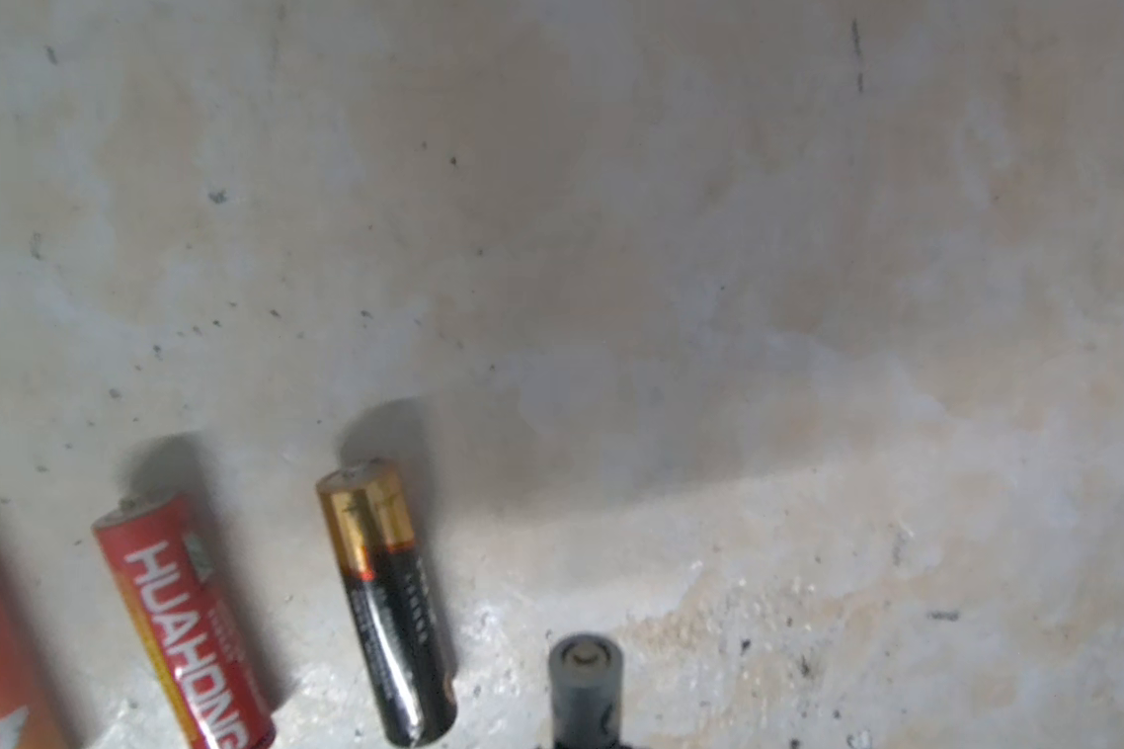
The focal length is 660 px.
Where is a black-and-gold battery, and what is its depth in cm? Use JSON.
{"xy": [363, 497], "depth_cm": 11.0}
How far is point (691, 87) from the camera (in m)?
0.12
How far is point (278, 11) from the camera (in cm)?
10.4
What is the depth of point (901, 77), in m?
0.12
